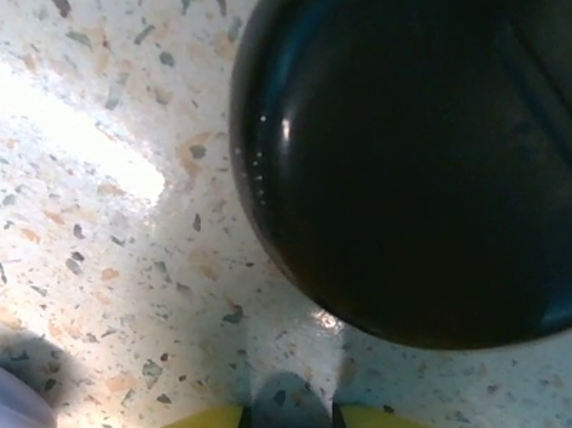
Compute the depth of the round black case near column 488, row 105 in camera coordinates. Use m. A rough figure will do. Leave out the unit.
0.05
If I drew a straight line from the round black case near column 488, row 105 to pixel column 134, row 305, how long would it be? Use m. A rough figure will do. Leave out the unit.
0.06
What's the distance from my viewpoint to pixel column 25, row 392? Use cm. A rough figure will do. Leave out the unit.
8
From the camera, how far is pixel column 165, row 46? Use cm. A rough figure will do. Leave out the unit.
7
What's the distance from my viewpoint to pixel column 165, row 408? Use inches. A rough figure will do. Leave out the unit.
4
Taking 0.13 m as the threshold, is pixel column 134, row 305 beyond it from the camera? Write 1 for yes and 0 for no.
0
